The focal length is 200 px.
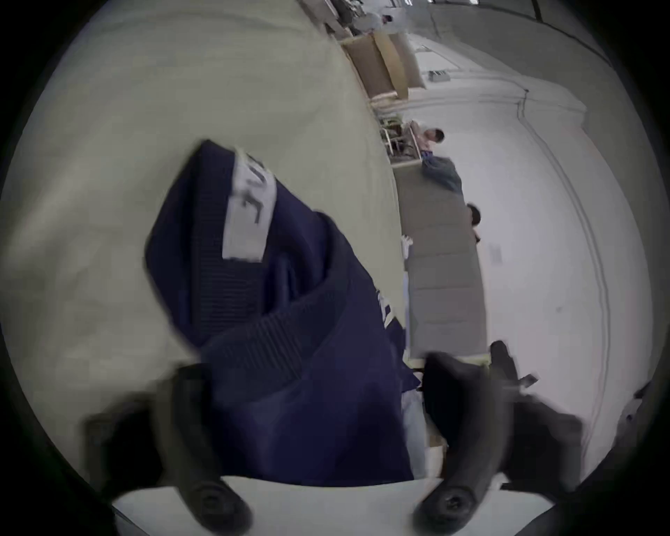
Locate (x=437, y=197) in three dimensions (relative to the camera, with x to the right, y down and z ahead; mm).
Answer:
(553, -383, 936)

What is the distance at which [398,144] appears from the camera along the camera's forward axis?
93.51 inches

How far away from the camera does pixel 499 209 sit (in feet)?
6.05

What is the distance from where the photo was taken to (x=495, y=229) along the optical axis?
1833mm

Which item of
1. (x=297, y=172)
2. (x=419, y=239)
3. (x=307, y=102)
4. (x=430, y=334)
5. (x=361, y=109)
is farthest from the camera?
(x=419, y=239)

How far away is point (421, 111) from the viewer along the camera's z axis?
2621mm

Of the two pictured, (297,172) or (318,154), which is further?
(318,154)

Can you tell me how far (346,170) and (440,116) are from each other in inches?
157.02

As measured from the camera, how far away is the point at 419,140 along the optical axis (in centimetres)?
218.6

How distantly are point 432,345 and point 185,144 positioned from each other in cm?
96.3

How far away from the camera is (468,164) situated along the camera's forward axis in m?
2.18

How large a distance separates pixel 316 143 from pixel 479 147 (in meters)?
3.43

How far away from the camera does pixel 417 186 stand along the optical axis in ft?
3.32

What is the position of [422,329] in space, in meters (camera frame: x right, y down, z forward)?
(0.395, 0.275, 0.822)

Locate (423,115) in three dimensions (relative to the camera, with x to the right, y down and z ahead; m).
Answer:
(1.607, -2.796, 2.671)

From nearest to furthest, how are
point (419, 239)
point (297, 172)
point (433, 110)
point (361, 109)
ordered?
point (297, 172), point (361, 109), point (419, 239), point (433, 110)

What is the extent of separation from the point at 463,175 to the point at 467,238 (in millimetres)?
2090

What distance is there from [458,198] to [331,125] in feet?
3.02

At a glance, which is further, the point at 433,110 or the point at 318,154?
the point at 433,110

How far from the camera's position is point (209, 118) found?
0.08 meters

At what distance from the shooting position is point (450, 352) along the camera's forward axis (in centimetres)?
72.8

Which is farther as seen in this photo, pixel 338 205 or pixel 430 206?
pixel 430 206

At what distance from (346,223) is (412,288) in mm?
726
